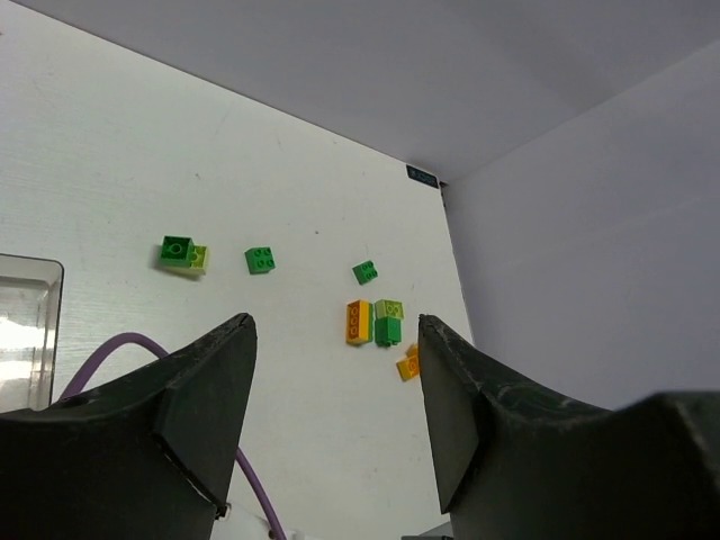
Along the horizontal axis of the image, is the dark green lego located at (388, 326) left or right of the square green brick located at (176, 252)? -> right
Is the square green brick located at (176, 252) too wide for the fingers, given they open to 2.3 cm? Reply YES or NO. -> YES.
